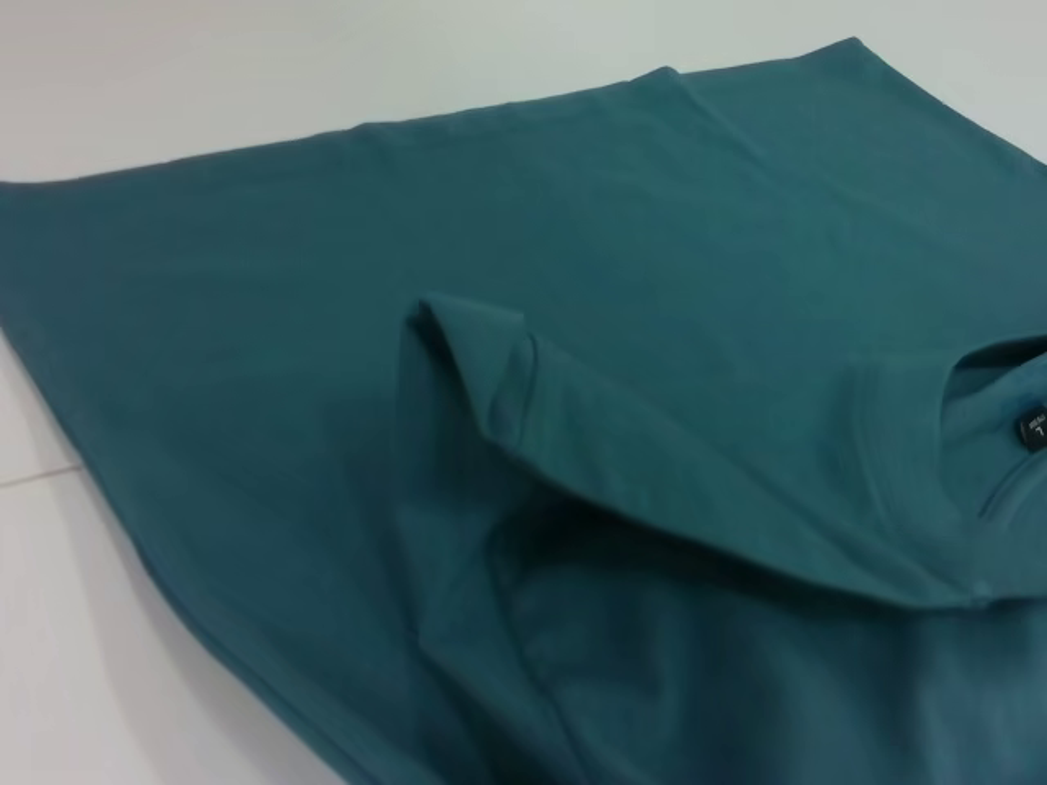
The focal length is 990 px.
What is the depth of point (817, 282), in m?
0.437
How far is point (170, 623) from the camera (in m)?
0.265
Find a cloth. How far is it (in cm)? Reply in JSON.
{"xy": [558, 306], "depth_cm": 39.6}
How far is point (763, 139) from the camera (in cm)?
53.3
